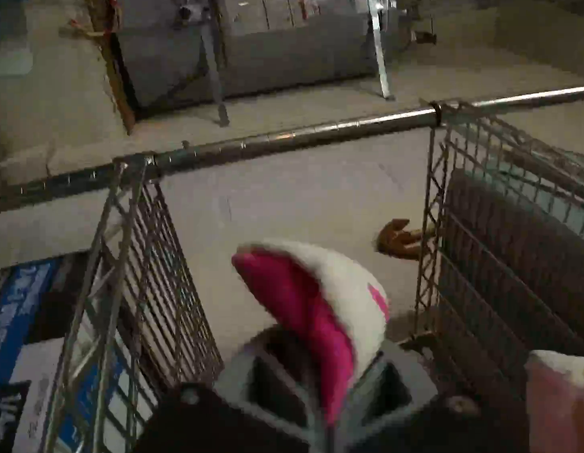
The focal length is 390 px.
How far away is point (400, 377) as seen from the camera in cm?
8.3

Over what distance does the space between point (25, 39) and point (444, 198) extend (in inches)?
25.73

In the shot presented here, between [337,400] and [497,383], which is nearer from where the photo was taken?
[337,400]

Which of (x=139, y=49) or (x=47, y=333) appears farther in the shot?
(x=139, y=49)

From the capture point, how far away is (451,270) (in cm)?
54.3

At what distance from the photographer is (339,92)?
2080 millimetres

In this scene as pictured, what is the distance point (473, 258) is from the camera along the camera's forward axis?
47.8 cm

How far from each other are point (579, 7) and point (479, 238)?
7.891 ft

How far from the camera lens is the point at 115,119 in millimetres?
1751

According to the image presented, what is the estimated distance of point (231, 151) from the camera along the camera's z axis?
0.401 metres

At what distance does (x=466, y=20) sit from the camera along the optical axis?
2.515 m

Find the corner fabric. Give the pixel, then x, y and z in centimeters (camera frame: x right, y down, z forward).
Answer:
[315, 307], at (0.6, 2.0, 9.5)

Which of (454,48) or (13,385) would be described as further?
(454,48)

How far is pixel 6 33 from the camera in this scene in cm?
47.7

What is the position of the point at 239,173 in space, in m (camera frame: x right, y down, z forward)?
(-0.202, -0.203, 1.492)

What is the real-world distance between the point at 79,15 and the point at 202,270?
1237 millimetres

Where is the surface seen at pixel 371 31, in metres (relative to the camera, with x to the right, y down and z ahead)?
(0.406, -1.022, 1.939)

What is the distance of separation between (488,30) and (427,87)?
3.769ft
